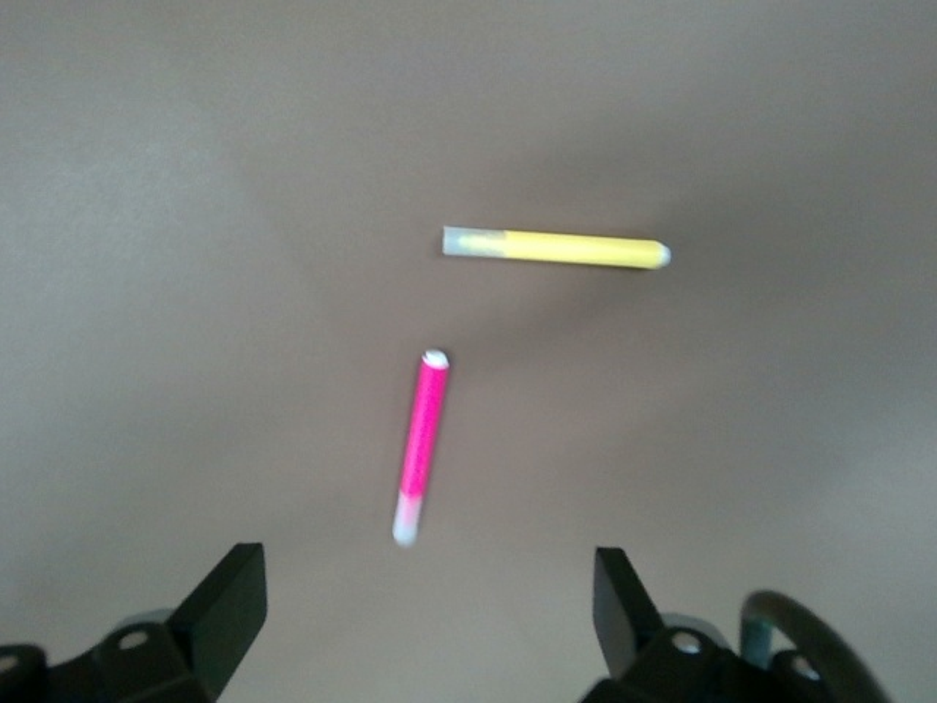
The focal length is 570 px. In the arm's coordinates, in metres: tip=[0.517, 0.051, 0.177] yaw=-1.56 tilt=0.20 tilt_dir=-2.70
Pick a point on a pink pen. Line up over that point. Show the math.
Pink pen: at (434, 366)
Where the gripper would land: (424, 361)
Gap right in the image ≈ 0.005 m
Gap up in the image ≈ -0.003 m
Image right, in the arm's axes = (cos(yaw), sin(yaw)) = (cos(-1.56), sin(-1.56)) = (0.011, -1.000)
Image up, in the arm's axes = (-sin(yaw), cos(yaw)) = (1.000, 0.011)
Move = gap right × image right + gap up × image up = 0.005 × (0.011, -1.000) + (-0.003) × (1.000, 0.011) = (-0.003, -0.005) m
New position = tip + move = (0.517, 0.051) + (-0.003, -0.005) = (0.514, 0.046) m
Length of the move = √((-0.003)² + (-0.005)²) = 0.006 m
Lined up already (within 0.02 m)? 0.006 < 0.02, so yes
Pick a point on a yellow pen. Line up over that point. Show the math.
Yellow pen: at (460, 240)
Where the gripper would land: (424, 361)
Gap right in the image ≈ 0.023 m
Gap up in the image ≈ 0.072 m
Image right, in the arm's axes = (cos(yaw), sin(yaw)) = (cos(-1.56), sin(-1.56)) = (0.011, -1.000)
Image up, in the arm's axes = (-sin(yaw), cos(yaw)) = (1.000, 0.011)
Move = gap right × image right + gap up × image up = 0.023 × (0.011, -1.000) + 0.072 × (1.000, 0.011) = (0.072, -0.022) m
New position = tip + move = (0.517, 0.051) + (0.072, -0.022) = (0.589, 0.029) m
Length of the move = √(0.072² + (-0.022)²) = 0.075 m
Lined up already (within 0.02 m)? 0.075 ≥ 0.02, so no
